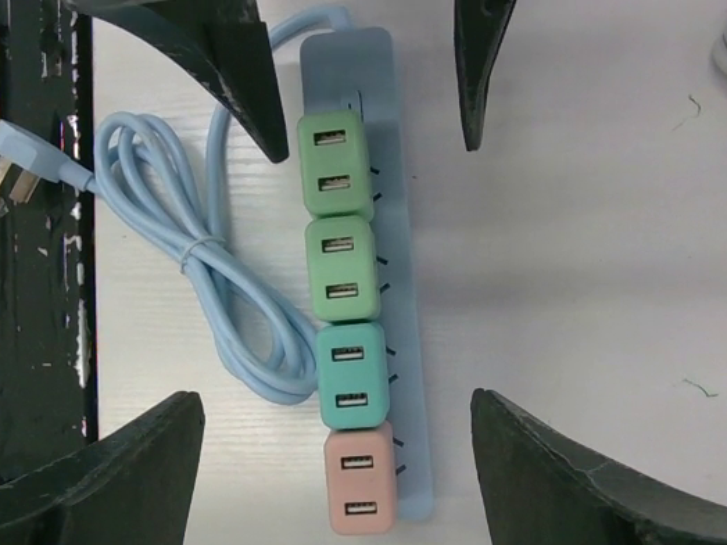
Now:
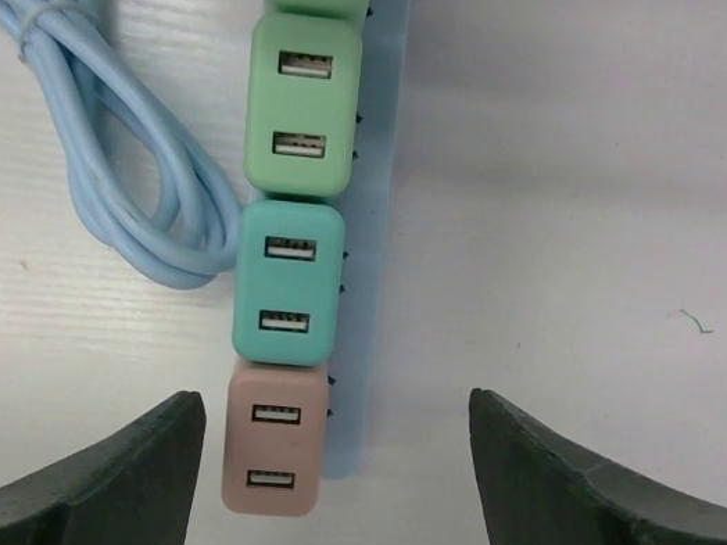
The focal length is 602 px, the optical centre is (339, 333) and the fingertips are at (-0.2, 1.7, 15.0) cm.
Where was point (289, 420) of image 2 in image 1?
[366, 465]
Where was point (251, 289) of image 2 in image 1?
[328, 382]
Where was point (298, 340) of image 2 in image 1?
[363, 410]
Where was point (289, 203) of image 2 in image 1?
[342, 326]
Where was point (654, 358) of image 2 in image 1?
[669, 420]
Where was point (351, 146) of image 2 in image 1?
[376, 285]
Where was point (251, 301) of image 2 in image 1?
[329, 390]
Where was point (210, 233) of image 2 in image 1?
[305, 365]
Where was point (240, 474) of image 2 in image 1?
[340, 507]
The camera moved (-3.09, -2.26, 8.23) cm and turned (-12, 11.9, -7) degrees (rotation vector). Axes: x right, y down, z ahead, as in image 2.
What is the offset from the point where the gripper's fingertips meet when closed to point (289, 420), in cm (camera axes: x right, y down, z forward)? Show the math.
Match in image 1: (366, 465)
Lens distortion: small
Corrected for the turn = (366, 465) rotated by (12, -11.9, 7) degrees = (232, 332)
Parallax in y = 332 - 420 = -88 px
Pixels from centre = 332 - 333 = -1 px
Depth = (focal length * move down - pixels from centre * move ahead) / parallax = (602 * (-2.26) - (-1) * 8.23) / (-88) = (-1360.52 - (-8.23)) / (-88) = -1352.29 / (-88) = 15.4 cm
Right of the camera = (x - centre x) * depth / focal length = (289 - 339) * 15.4 / 602 = -1.3 cm
Down from the camera = (y - centre y) * depth / focal length = (420 - 333) * 15.4 / 602 = 2.2 cm
From the fingertips = (right, down, depth) - fingertips = (-1.3, 2.2, 15.4) - (-0.2, 1.7, 15.0) = (-1.1, 0.5, 0.4) cm
Would closing now pinch that exact spot? yes
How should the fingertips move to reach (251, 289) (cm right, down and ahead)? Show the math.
Match in image 1: (328, 382)
Lens distortion: small
Corrected for the turn = (328, 382) rotated by (12, -11.9, 7) degrees = (202, 245)
Parallax in x = 202 - 251 = -49 px
Pixels from centre = 202 - 339 = -137 px
Depth = (focal length * move right - pixels from centre * move ahead) / parallax = (602 * (-3.09) - (-137) * 8.23) / (-49) = (-1860.18 - (-1127.51)) / (-49) = -732.67 / (-49) = 15.0 cm
Right of the camera = (x - centre x) * depth / focal length = (251 - 339) * 15.0 / 602 = -2.2 cm
Down from the camera = (y - centre y) * depth / focal length = (289 - 333) * 15.0 / 602 = -1.1 cm
From the fingertips = (right, down, depth) - fingertips = (-2.2, -1.1, 15.0) - (-0.2, 1.7, 15.0) = (-2.0, -2.8, 0.0) cm
Would closing now pinch that exact spot? no
